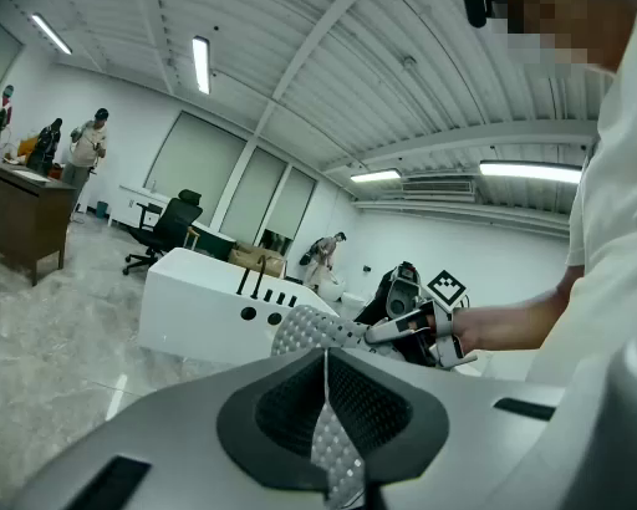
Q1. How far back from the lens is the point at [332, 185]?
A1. roughly 462.6 cm

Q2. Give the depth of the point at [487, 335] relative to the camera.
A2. roughly 22.8 cm

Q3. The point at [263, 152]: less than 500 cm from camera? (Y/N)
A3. Y

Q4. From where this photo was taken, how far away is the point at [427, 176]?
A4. roughly 253.4 cm

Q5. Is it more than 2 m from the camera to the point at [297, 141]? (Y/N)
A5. Y

